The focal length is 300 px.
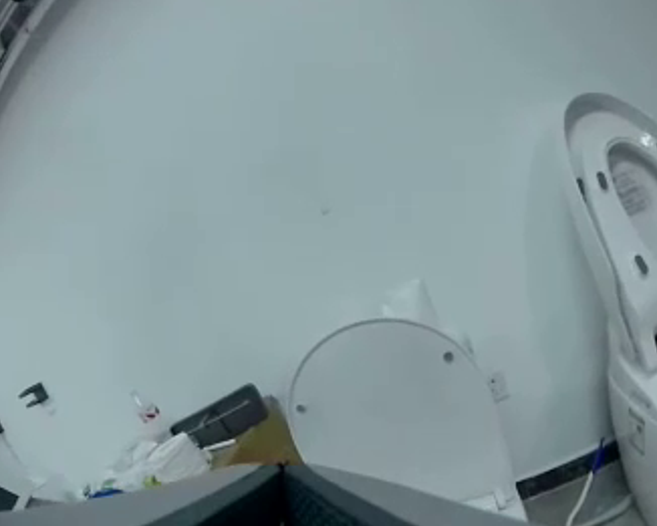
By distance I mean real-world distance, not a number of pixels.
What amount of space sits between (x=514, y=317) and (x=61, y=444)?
7.154 feet

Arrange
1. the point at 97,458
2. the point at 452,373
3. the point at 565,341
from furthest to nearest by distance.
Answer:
the point at 97,458, the point at 565,341, the point at 452,373

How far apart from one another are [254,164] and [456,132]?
20.49 inches

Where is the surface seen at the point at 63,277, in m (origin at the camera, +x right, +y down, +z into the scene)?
(-1.102, 0.019, 1.004)

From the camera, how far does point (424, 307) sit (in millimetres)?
527

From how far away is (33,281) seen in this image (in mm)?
1057

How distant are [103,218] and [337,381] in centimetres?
100.2

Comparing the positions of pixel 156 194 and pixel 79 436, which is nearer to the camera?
pixel 156 194

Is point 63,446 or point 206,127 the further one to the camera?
point 63,446

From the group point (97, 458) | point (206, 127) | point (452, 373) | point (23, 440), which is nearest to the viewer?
point (452, 373)

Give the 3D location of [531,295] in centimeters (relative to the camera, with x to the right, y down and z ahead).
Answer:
(52.1, 6.7, 72.0)

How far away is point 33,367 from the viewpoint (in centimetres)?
111.9

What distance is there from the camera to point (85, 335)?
999 mm

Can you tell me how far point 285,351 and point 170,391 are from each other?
492mm

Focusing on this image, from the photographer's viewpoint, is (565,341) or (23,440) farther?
(23,440)

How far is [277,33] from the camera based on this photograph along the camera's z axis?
777 mm

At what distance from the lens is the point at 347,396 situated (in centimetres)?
49.7

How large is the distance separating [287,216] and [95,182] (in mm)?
763

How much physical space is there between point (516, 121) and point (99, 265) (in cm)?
137.9

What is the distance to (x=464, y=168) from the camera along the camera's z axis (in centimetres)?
72.7

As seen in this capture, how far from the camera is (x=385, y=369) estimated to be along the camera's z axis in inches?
19.04

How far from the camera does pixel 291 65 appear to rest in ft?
2.55

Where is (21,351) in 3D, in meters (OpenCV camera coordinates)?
(-1.681, 0.422, 1.133)
